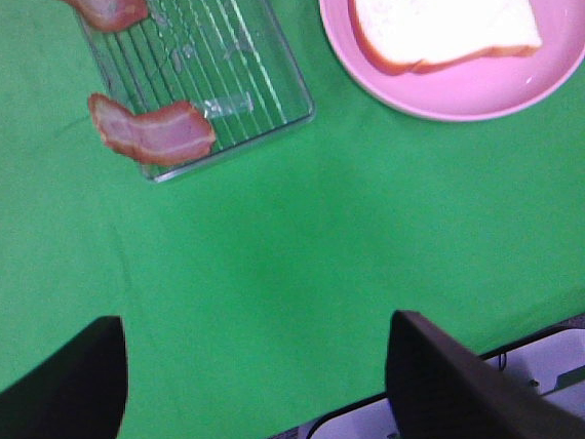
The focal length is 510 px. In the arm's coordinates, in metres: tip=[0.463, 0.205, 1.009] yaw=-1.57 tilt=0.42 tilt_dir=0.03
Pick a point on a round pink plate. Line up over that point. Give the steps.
Round pink plate: at (478, 89)
Spot straight below the gripper: (251, 277)
Gap right in the image: about 0.177 m
Gap up in the image: about 0.151 m
Image right, in the arm's axes = (cos(yaw), sin(yaw)) = (cos(-1.57), sin(-1.57)) = (0.001, -1.000)
Image up, in the arm's axes = (-sin(yaw), cos(yaw)) = (1.000, 0.001)
Move = gap right * image right + gap up * image up = 0.177 * (0.001, -1.000) + 0.151 * (1.000, 0.001) = (0.151, -0.177) m
Target = tip + move = (0.463, 0.205) + (0.151, -0.177) = (0.614, 0.028) m
Distance to move = sqrt(0.151^2 + (-0.177)^2) = 0.233 m
Lined up already (within 0.02 m)? 0.233 >= 0.02, so no
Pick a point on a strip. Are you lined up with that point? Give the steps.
Strip: at (170, 135)
Spot straight below the gripper: (251, 277)
Gap right in the image: about -0.066 m
Gap up in the image: about 0.111 m
Image right, in the arm's axes = (cos(yaw), sin(yaw)) = (cos(-1.57), sin(-1.57)) = (0.001, -1.000)
Image up, in the arm's axes = (-sin(yaw), cos(yaw)) = (1.000, 0.001)
Move = gap right * image right + gap up * image up = -0.066 * (0.001, -1.000) + 0.111 * (1.000, 0.001) = (0.111, 0.066) m
Target = tip + move = (0.463, 0.205) + (0.111, 0.066) = (0.574, 0.271) m
Distance to move = sqrt(0.111^2 + 0.066^2) = 0.129 m
Lined up (within 0.02 m)? 0.129 >= 0.02, so no
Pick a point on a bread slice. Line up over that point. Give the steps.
Bread slice: at (422, 33)
Spot straight below the gripper: (251, 277)
Gap right in the image: about 0.126 m
Gap up in the image: about 0.188 m
Image right, in the arm's axes = (cos(yaw), sin(yaw)) = (cos(-1.57), sin(-1.57)) = (0.001, -1.000)
Image up, in the arm's axes = (-sin(yaw), cos(yaw)) = (1.000, 0.001)
Move = gap right * image right + gap up * image up = 0.126 * (0.001, -1.000) + 0.188 * (1.000, 0.001) = (0.188, -0.126) m
Target = tip + move = (0.463, 0.205) + (0.188, -0.126) = (0.651, 0.079) m
Distance to move = sqrt(0.188^2 + (-0.126)^2) = 0.226 m
Lined up already (within 0.02 m)? 0.226 >= 0.02, so no
